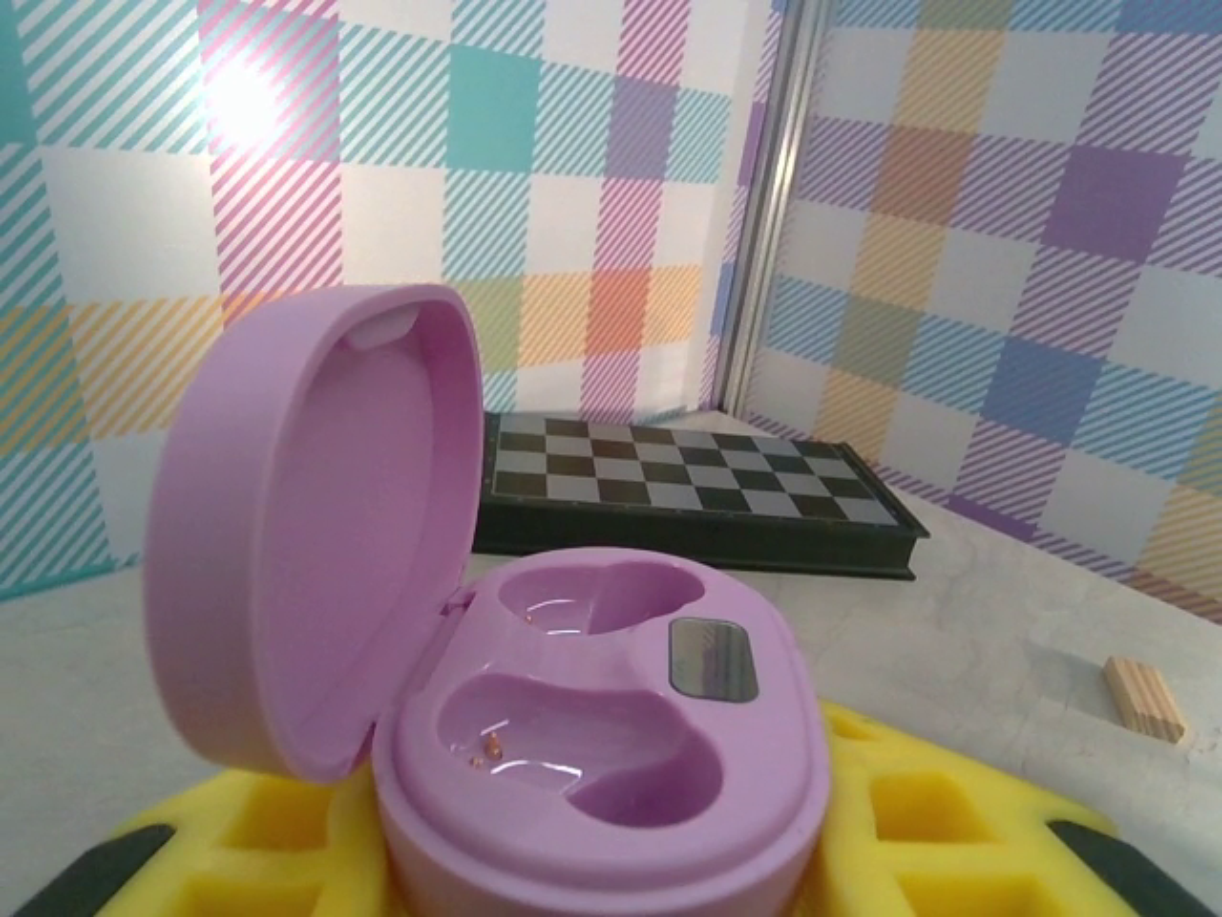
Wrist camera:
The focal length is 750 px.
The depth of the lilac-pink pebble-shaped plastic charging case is 70 mm.
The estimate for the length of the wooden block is 59 mm.
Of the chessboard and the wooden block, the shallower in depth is the wooden block.
